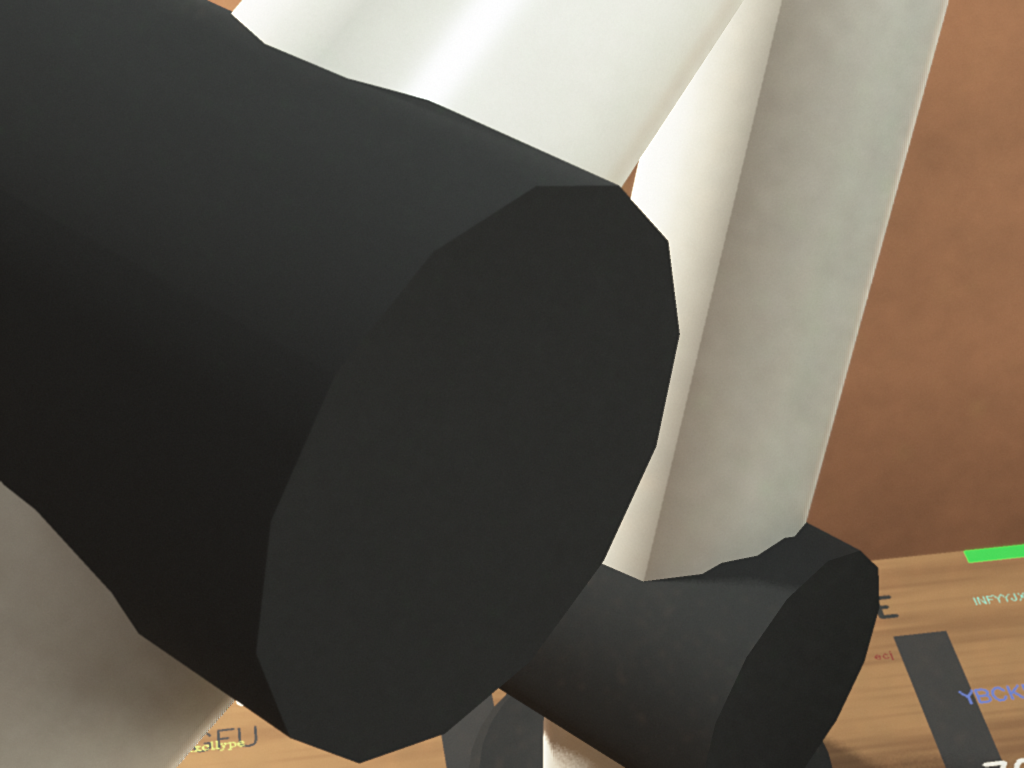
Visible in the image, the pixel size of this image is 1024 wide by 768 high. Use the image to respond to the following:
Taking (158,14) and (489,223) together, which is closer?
(489,223)

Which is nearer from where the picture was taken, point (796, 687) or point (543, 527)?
point (543, 527)

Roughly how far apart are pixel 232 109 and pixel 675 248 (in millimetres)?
296

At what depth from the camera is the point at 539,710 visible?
2.203 feet

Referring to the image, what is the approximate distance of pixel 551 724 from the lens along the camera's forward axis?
69.6 cm

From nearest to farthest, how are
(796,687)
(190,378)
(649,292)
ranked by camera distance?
1. (190,378)
2. (649,292)
3. (796,687)

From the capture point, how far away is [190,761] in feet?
2.541

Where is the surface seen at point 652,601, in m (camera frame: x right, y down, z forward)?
(0.042, 0.065, 0.630)

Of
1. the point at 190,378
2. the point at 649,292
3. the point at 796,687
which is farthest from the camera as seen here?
the point at 796,687

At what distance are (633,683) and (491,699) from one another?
0.577 ft

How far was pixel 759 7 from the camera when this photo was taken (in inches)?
22.01

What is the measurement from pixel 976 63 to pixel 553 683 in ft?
1.758

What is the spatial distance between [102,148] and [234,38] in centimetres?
3.4

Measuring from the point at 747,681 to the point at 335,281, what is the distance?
1.187 feet

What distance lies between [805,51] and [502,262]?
28.3 cm

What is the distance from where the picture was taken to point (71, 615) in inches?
12.53

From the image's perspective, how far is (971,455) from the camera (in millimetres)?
1236

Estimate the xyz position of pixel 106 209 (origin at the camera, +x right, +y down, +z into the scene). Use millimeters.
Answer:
(-58, -25, 304)

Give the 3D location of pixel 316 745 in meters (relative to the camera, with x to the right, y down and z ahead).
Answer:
(-0.029, 0.053, 0.312)

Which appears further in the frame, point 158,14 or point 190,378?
point 158,14

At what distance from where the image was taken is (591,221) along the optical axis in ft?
1.022

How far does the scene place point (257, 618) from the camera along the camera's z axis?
0.287 meters

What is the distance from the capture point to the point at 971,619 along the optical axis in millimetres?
831
